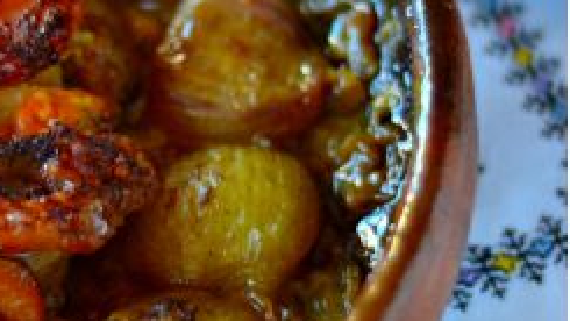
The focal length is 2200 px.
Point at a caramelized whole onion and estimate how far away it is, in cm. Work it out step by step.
Location: (226, 222)
Edge pixels: (126, 252), (317, 196)
Size in pixels = sqrt((317 - 126)**2 + (252 - 196)**2) = 199 px
Actual size ~ 4.4 cm
Depth = focal length * actual size / size in pixels = 2200 * 4.4 / 199 = 48.6 cm
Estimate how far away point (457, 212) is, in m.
0.471
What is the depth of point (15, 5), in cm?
50.0
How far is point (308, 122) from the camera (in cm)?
51.2
